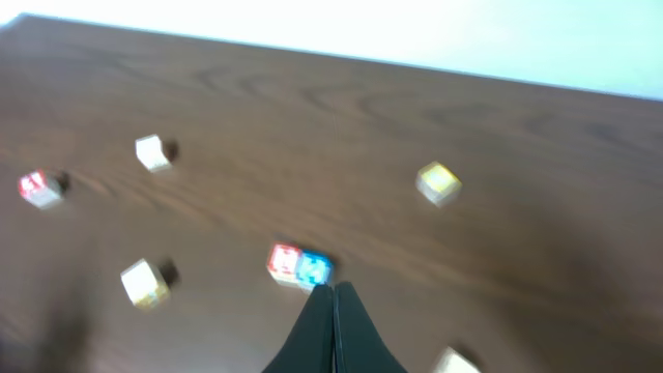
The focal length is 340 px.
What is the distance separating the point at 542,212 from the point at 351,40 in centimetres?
39.6

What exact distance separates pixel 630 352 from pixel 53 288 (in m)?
0.613

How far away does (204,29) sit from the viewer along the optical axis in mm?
653

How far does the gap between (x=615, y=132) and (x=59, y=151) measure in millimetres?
800

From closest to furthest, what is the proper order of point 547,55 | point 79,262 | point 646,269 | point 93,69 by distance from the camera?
point 646,269 < point 79,262 < point 547,55 < point 93,69

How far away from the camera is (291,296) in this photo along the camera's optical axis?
0.365m

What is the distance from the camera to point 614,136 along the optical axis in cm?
45.1

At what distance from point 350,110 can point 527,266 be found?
12.16 inches

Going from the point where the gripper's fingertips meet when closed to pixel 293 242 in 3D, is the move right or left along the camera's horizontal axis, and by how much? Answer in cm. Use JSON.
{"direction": "left", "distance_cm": 4.1}

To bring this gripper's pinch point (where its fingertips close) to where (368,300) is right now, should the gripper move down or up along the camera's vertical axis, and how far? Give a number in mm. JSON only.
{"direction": "down", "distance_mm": 89}

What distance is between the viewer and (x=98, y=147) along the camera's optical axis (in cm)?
50.2

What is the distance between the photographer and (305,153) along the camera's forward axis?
469 mm

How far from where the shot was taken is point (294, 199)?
431 millimetres

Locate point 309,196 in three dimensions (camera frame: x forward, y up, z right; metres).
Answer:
(0.432, -0.014, -0.025)

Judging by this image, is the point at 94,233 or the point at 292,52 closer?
the point at 94,233

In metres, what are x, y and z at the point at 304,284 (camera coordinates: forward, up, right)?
(0.350, -0.103, -0.025)

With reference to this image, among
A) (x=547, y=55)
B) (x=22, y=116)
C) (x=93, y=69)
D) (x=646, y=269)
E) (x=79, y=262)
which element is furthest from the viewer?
(x=93, y=69)

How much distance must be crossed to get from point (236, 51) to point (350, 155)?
316 mm

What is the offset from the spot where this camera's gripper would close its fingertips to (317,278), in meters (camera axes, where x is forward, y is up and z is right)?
(0.249, -0.060, -0.011)

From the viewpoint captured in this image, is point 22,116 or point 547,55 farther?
point 22,116

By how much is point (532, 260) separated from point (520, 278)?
2.7cm

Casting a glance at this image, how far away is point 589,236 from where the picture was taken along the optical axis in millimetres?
378

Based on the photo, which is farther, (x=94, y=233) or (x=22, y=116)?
(x=22, y=116)

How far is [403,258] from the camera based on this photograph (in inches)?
14.94

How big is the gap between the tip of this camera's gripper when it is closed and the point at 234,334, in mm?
298

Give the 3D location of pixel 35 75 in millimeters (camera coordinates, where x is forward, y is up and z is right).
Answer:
(609, 201, -536)

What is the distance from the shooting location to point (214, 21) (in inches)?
24.87
